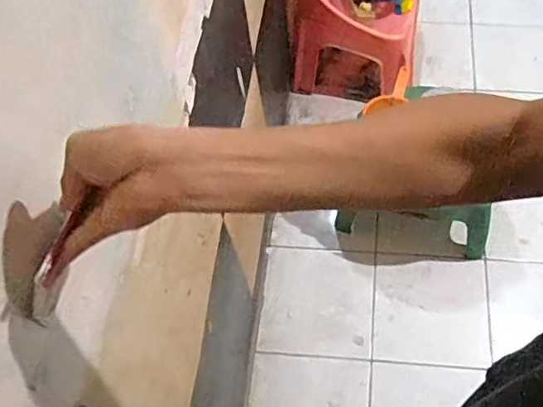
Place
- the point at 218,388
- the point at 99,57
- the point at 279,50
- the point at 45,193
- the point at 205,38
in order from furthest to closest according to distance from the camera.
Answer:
the point at 279,50, the point at 218,388, the point at 205,38, the point at 99,57, the point at 45,193

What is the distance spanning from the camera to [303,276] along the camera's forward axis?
1454mm

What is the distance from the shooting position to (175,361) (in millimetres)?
814

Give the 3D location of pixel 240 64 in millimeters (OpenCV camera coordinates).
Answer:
(-65, -309, 1261)

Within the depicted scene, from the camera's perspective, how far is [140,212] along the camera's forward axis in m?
0.367

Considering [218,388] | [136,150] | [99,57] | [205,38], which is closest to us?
[136,150]

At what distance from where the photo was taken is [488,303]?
4.720 feet

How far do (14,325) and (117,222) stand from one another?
0.418ft

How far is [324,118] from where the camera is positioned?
68.88 inches

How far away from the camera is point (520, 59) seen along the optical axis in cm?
177.8

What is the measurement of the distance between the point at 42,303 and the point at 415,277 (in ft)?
3.806

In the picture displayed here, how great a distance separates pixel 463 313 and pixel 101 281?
3.618 ft

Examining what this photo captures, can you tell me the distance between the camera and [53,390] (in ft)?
1.636

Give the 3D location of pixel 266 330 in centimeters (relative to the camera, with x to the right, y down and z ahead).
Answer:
(-0.9, 31.5, 140.9)

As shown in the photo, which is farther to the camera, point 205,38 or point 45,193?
point 205,38

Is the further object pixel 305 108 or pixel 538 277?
pixel 305 108

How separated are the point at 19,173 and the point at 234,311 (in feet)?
3.354

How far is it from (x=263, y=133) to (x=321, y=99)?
1377 millimetres

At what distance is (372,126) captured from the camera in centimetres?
38.0

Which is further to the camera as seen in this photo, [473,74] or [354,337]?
[473,74]

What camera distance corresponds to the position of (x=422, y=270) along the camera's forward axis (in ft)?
4.837

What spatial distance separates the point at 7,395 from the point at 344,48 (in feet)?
4.405

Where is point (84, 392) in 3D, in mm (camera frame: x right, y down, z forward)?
(-174, 178, 548)
